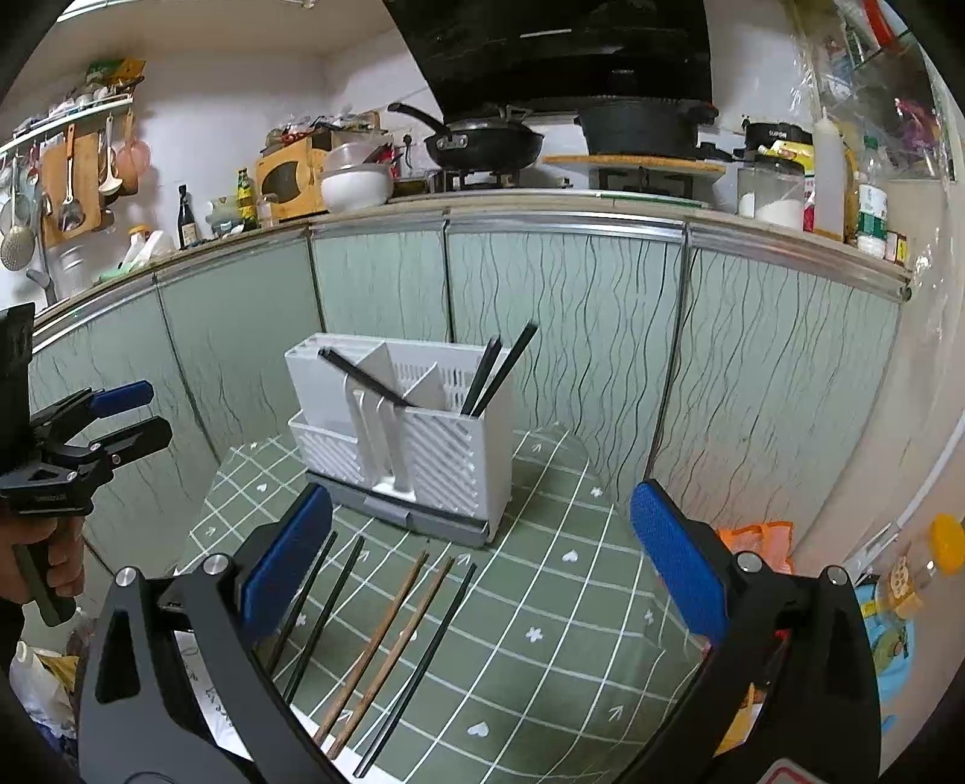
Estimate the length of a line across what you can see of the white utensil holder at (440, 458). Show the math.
Real size ≈ 16.4 cm
Opposite edges: (392, 495), (404, 341)
Apparent size = √((404 − 392)² + (495 − 341)²) = 154 px
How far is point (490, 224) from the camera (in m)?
0.64
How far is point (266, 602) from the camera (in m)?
0.06
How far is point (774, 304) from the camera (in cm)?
42.9
